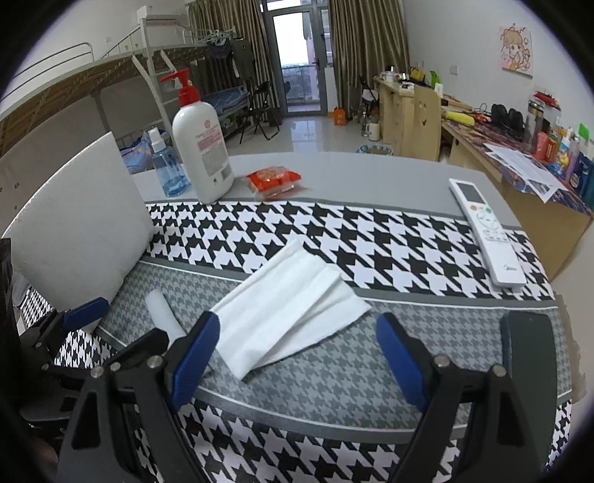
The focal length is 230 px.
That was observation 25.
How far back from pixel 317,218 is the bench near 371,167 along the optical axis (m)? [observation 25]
I'd say 0.075 metres.
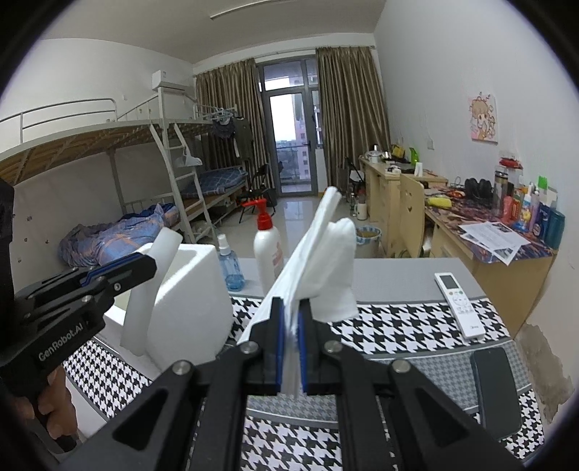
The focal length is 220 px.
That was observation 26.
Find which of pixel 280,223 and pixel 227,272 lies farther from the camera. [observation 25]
Pixel 280,223, I'd say.
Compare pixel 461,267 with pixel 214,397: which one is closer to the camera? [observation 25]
Should be pixel 214,397.
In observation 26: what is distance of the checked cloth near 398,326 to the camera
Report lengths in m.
The depth is 0.333 metres.
